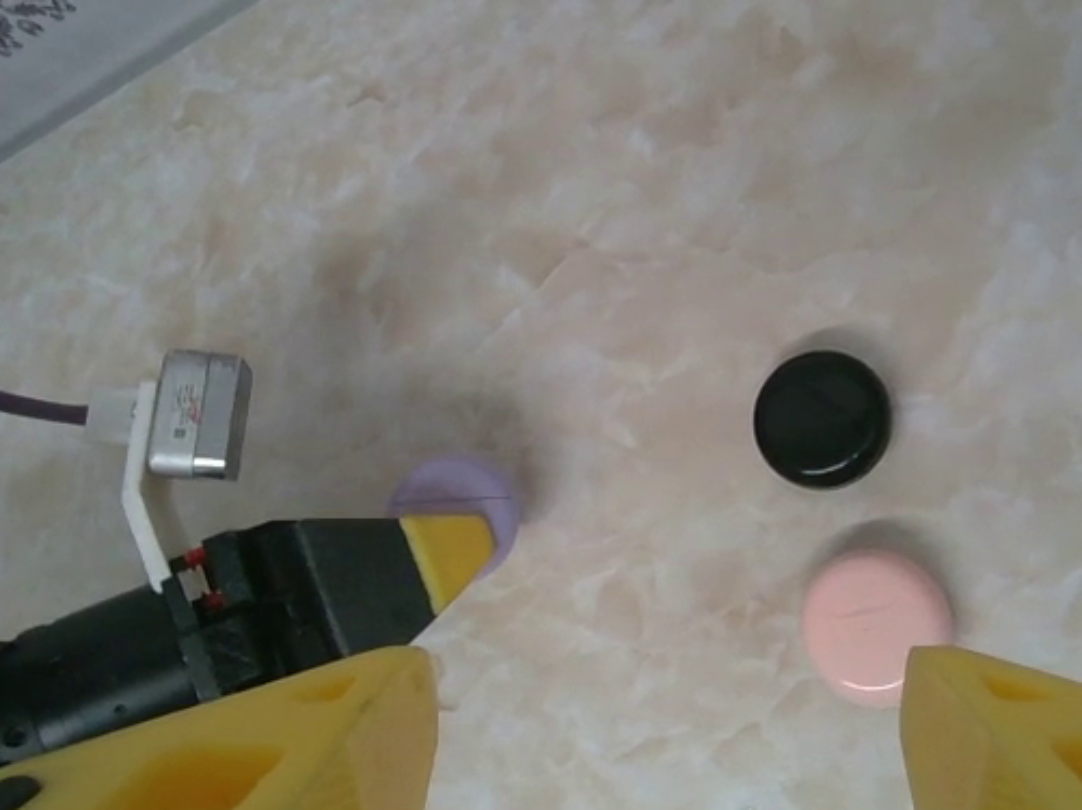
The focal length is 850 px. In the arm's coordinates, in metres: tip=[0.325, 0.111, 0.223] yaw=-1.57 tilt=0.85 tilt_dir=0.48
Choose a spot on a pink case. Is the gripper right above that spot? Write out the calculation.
Pink case: at (877, 629)
Where the gripper would land: (965, 633)
Gap right in the image: about -0.024 m
Gap up in the image: about 0.002 m
Image right, in the arm's axes = (cos(yaw), sin(yaw)) = (cos(-1.57), sin(-1.57)) = (0.001, -1.000)
Image up, in the arm's axes = (-sin(yaw), cos(yaw)) = (1.000, 0.001)
Move = gap right * image right + gap up * image up = -0.024 * (0.001, -1.000) + 0.002 * (1.000, 0.001) = (0.002, 0.024) m
Target = tip + move = (0.325, 0.111) + (0.002, 0.024) = (0.327, 0.135) m
Distance to move = sqrt(0.002^2 + 0.024^2) = 0.024 m
Lined up (within 0.02 m)? 0.024 >= 0.02, so no
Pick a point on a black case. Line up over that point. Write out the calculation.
Black case: at (826, 415)
Where the gripper would land: (965, 633)
Gap right in the image: about -0.037 m
Gap up in the image: about 0.072 m
Image right, in the arm's axes = (cos(yaw), sin(yaw)) = (cos(-1.57), sin(-1.57)) = (0.001, -1.000)
Image up, in the arm's axes = (-sin(yaw), cos(yaw)) = (1.000, 0.001)
Move = gap right * image right + gap up * image up = -0.037 * (0.001, -1.000) + 0.072 * (1.000, 0.001) = (0.072, 0.037) m
Target = tip + move = (0.325, 0.111) + (0.072, 0.037) = (0.397, 0.148) m
Distance to move = sqrt(0.072^2 + 0.037^2) = 0.081 m
Lined up to begin with (within 0.02 m)? 0.081 >= 0.02, so no
